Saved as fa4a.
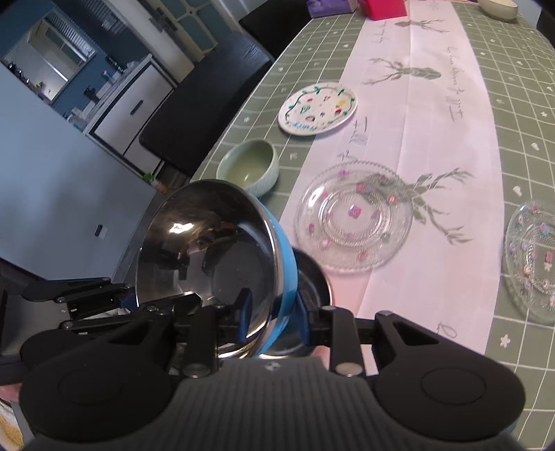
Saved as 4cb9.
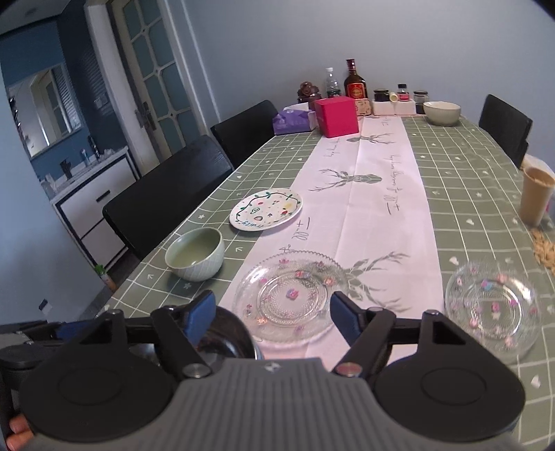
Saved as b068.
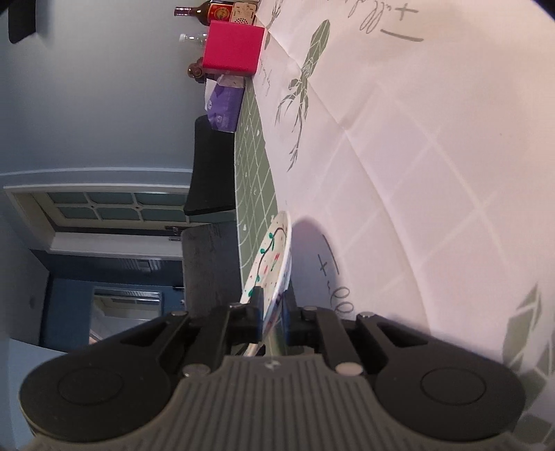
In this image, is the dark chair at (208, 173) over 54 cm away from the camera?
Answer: yes
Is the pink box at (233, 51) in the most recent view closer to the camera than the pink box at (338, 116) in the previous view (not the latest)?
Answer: yes
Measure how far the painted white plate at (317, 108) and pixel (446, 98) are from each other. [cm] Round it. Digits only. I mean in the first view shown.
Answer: 23
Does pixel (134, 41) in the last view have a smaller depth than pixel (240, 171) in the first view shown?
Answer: no
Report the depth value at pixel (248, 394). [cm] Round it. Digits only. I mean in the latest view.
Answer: 5
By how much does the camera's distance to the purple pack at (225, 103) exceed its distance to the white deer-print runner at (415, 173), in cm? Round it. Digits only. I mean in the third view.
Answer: 52
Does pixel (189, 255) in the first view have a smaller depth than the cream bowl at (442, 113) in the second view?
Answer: yes
